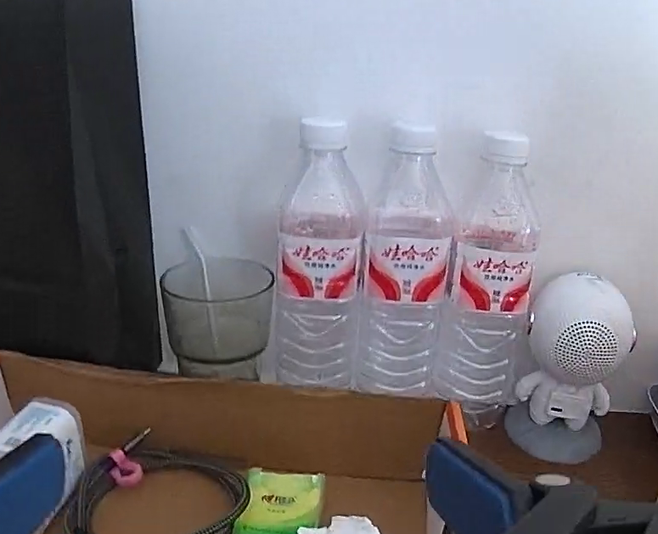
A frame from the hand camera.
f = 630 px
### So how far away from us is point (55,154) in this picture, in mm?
367 mm.

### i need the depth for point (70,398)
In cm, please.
42.2 cm.

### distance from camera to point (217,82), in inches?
18.1 in.

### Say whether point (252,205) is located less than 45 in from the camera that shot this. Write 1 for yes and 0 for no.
1

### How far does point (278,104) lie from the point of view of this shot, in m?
0.462 m.

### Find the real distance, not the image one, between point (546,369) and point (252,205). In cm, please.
25.9 cm.

